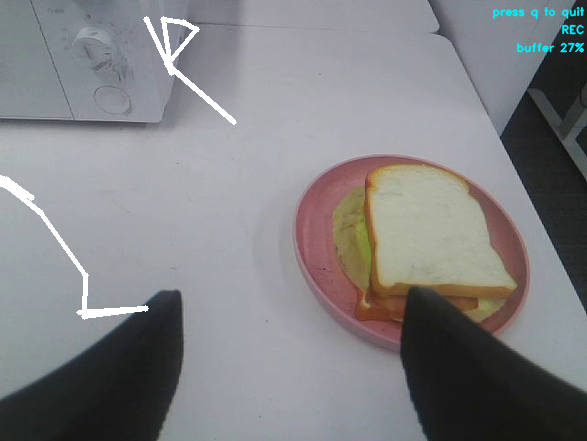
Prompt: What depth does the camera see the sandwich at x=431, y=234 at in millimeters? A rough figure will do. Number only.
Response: 383

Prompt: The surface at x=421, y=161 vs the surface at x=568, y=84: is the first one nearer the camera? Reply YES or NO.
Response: YES

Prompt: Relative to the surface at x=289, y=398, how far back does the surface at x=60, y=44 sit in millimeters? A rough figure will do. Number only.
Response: 87

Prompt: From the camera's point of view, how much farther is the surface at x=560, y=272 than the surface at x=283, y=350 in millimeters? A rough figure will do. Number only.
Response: 74

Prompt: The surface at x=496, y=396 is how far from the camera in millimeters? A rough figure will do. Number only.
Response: 75

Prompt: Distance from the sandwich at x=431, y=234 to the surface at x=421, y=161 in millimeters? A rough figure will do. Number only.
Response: 111

